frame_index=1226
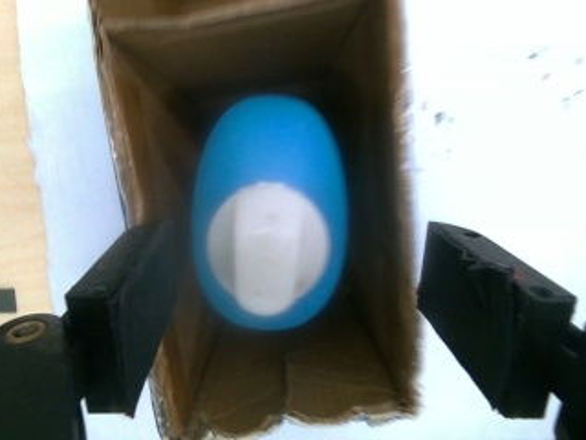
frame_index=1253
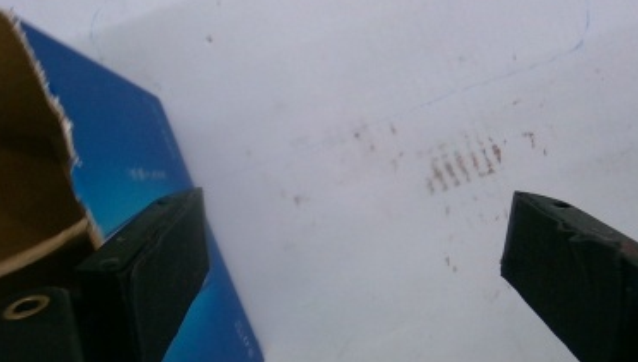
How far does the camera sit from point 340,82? 32.3 centimeters
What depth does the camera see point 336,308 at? 33.0 centimeters
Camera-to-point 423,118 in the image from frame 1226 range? 29.8 centimeters
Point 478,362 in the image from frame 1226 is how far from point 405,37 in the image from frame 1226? 26.4 centimeters
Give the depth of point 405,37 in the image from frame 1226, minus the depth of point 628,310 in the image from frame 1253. 22.8 centimeters
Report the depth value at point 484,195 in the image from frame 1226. 30.7 centimeters
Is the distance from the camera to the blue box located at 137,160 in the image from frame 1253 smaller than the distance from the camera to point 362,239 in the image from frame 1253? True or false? true
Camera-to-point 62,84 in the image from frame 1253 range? 17.2 centimeters
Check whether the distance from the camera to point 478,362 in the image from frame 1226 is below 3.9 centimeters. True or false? false
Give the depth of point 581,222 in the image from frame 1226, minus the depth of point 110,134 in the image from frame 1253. 11.1 centimeters
